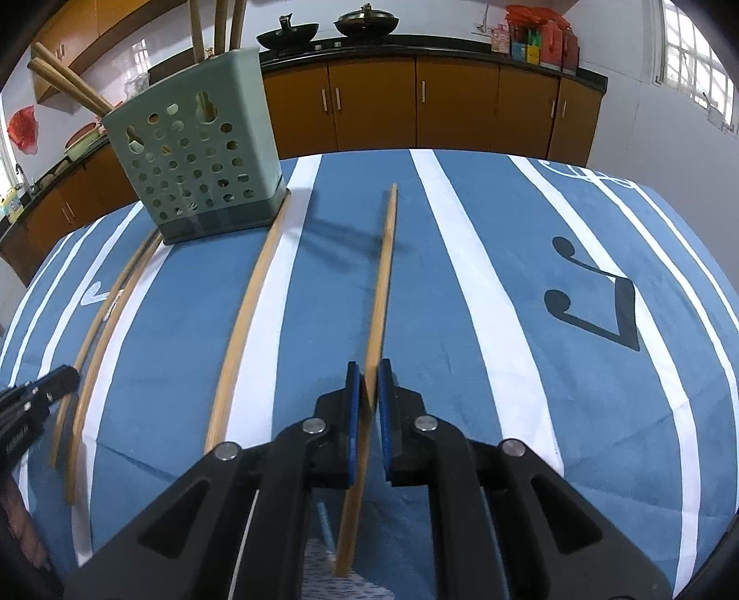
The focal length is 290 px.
please estimate depth for the table run orange-brown wooden cabinets seen at (415, 101)
104.1 cm
Please tell me the depth of the curved-looking chopstick seen at (249, 318) as seen from the camera.
15.6 cm
Depth estimate for the surface at (283, 263), please.
18.6 cm
